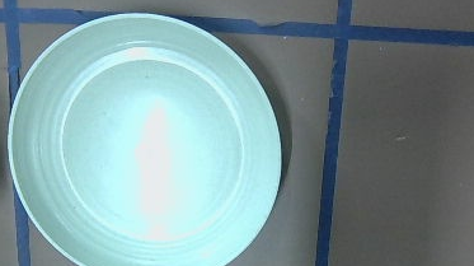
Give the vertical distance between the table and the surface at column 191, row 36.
2.1cm

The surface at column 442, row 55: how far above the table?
0.0cm

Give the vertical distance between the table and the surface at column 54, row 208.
1.6cm

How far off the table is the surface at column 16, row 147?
2.4cm

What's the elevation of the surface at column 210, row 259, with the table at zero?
1.7cm

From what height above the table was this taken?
44.5cm

